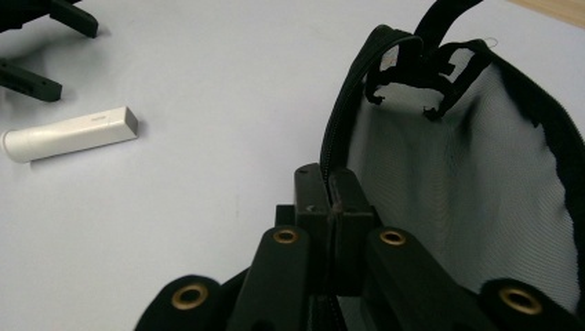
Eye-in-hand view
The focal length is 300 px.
**Let me know the depth of point (262,117).**
Looks like 230 millimetres.

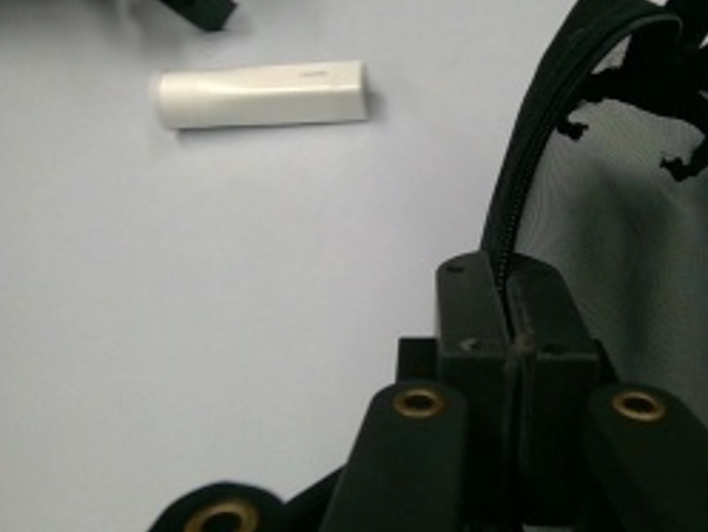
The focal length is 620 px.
**Let me know the depth of point (21,200).**
Looks like 282 millimetres.

